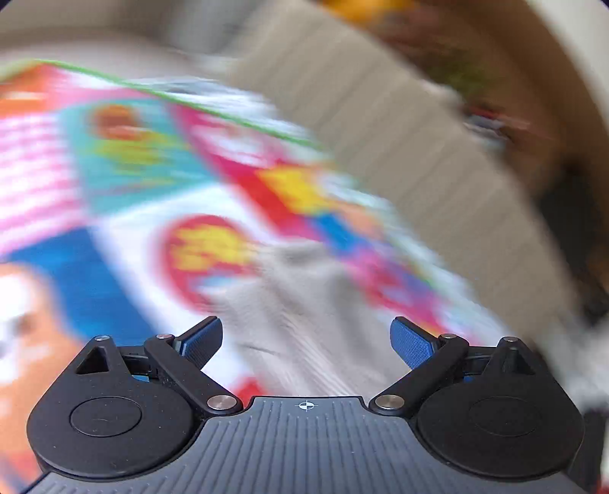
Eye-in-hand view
Seen from the camera, pixel (176, 277) lies at a depth of 9.4 in.
Pixel (402, 33) sits 32.7 in from the camera.
From the viewpoint of this photo, pixel (447, 79) is 34.7 in away.
